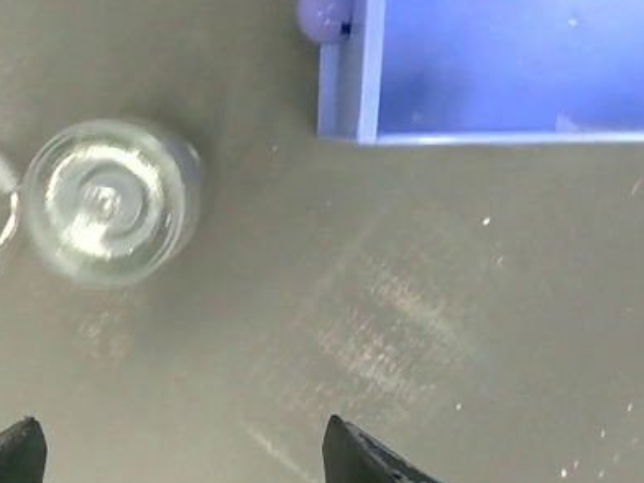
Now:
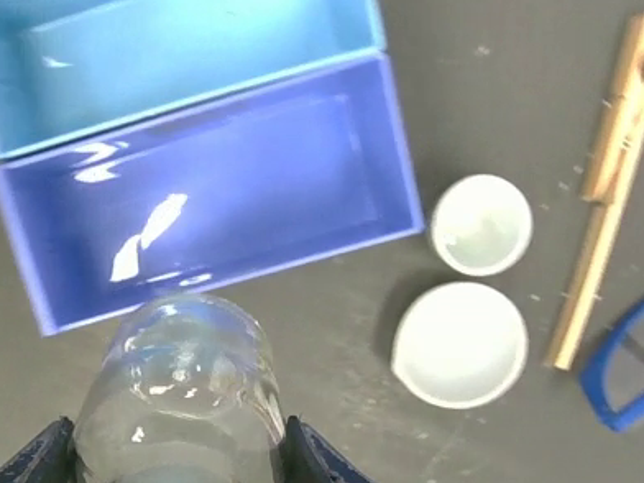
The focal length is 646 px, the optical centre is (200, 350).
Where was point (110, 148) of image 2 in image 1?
out of view
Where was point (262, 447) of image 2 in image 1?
moved
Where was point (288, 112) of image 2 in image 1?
out of view
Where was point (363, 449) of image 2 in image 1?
[624, 442]
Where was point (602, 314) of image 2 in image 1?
out of view
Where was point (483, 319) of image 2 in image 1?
out of view
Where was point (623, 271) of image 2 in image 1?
out of view
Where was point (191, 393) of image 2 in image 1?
moved
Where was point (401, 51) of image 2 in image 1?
out of view
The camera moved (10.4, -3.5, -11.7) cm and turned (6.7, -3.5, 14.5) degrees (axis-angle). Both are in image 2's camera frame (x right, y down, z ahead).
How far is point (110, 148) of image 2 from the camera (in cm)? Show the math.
Match in image 1: out of view, so can't triangulate
Depth: about 29.2 cm
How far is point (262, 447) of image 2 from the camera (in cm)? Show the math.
Match in image 1: it moved, so can't triangulate
Depth: about 12.5 cm
